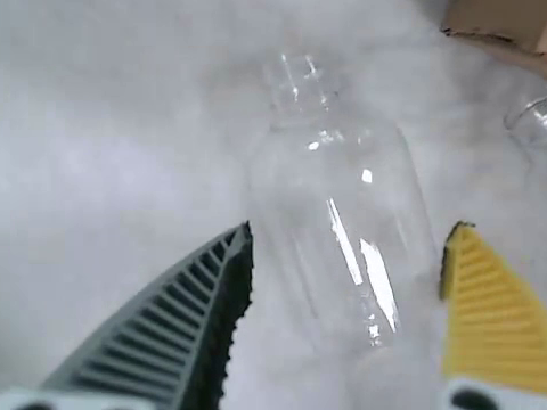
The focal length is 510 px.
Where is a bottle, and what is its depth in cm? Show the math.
Location: (341, 222)
Edge pixels: (261, 242), (426, 218)
Size in the image = sqrt((426 - 261)^2 + (242 - 218)^2) = 167 px
True size ≈ 5.3 cm
Distance = focal length * true size / size in the image = 510 * 5.3 / 167 = 16.2 cm
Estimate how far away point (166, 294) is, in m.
0.098
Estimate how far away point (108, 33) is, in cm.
14.0
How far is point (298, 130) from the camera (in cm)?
15.3
